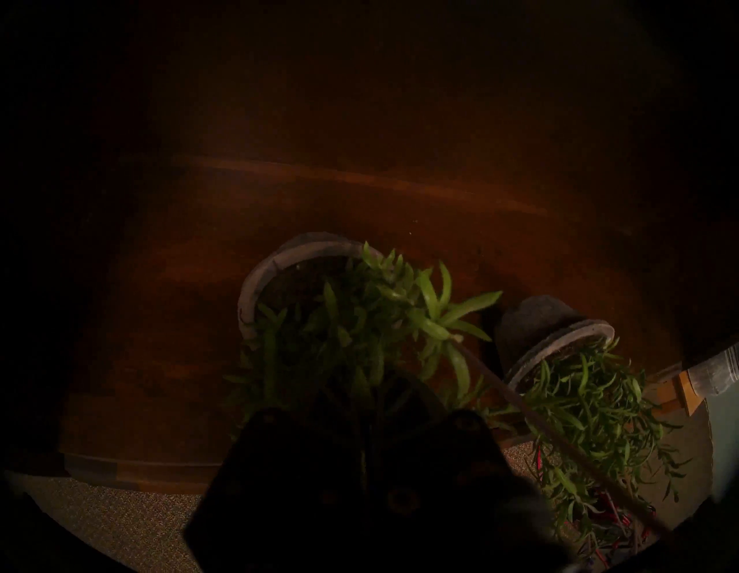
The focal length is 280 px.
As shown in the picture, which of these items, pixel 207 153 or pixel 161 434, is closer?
pixel 161 434

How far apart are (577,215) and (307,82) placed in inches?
18.57

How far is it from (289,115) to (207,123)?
3.17 inches

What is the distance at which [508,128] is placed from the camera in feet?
0.955

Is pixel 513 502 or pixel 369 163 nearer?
pixel 513 502

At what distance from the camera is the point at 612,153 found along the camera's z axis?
32.5 centimetres

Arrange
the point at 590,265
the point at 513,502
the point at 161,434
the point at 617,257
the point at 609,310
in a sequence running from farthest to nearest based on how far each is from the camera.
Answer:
the point at 617,257
the point at 590,265
the point at 609,310
the point at 161,434
the point at 513,502

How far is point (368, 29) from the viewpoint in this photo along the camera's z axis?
195mm

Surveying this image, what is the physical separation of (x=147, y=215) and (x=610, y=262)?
63.9 centimetres

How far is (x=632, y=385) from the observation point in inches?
5.96

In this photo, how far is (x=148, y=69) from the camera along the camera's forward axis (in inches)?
7.25

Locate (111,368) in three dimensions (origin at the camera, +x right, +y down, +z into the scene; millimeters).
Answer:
(-175, 57, 162)

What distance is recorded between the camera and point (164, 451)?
0.152 meters

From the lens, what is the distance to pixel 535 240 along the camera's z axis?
0.375 m

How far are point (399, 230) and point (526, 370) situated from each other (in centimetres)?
18.3

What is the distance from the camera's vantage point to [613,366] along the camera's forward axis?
166 mm

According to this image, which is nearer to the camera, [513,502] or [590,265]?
[513,502]

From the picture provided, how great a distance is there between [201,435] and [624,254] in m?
0.677

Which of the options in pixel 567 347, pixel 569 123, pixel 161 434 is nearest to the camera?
pixel 161 434

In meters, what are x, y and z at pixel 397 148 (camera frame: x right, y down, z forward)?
(0.033, -0.152, 0.302)

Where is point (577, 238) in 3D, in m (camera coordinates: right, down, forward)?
(0.337, -0.075, 0.417)

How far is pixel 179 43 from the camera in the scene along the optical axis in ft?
0.573

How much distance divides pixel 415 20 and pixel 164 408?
34.0 cm
